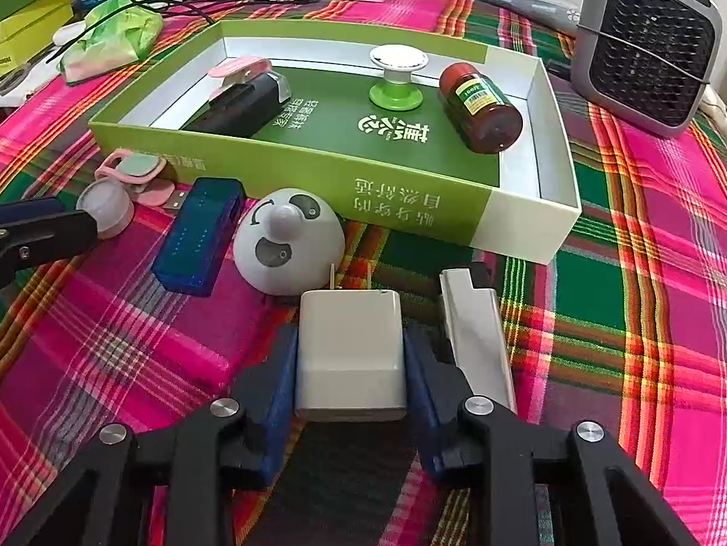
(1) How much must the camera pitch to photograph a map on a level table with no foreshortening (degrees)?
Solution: 34°
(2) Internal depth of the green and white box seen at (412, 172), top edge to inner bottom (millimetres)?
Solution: 33 mm
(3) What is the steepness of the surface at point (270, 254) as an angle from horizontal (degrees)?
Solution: 24°
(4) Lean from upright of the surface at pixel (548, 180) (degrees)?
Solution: 4°
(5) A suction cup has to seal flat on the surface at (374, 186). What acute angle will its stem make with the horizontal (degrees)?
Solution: 1°
